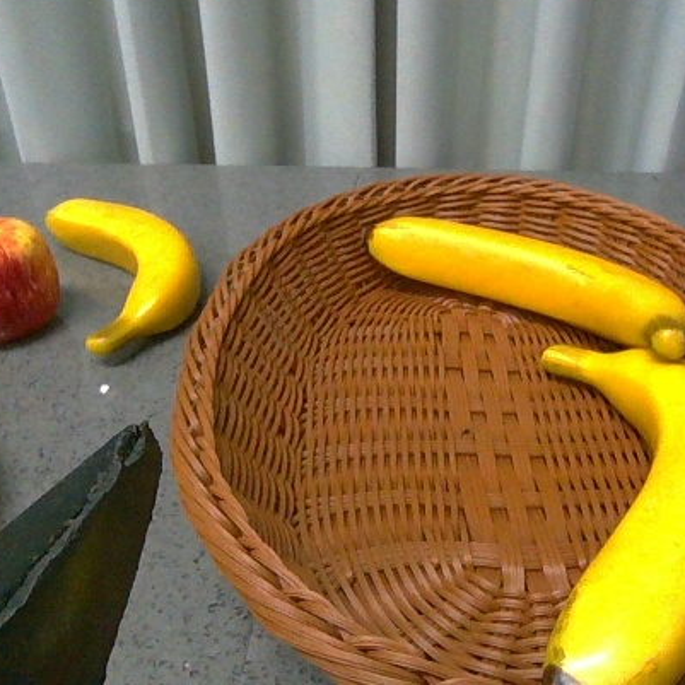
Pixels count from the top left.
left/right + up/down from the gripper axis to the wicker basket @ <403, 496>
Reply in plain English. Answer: The in-plane displacement from the gripper axis to the wicker basket @ <403, 496> amounts to 0.011 meters right and 0.147 meters down.
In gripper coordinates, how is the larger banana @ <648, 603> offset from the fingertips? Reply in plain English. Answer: It needs 0.076 meters right, 0.108 meters down and 0.047 meters forward.
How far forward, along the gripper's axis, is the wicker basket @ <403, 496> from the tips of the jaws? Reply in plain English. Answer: Looks like 0.123 meters.
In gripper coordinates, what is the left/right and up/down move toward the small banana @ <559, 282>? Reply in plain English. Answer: To line the gripper up with the small banana @ <559, 282> in its own frame, it should move 0.098 meters right and 0.111 meters down.
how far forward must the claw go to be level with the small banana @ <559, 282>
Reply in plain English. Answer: 0.238 meters from the fingertips.
